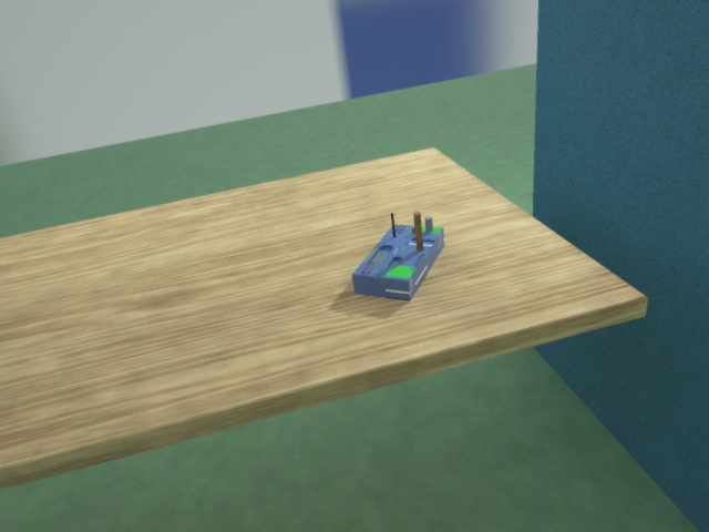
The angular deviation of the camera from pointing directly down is 61°.
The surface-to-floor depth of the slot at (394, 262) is 0.5 cm.
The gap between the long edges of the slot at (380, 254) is 2.1 cm.
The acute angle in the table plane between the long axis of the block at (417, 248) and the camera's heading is 29°.
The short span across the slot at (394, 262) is 1.3 cm.
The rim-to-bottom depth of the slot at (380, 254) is 0.6 cm.
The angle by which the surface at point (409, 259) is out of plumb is 90°.
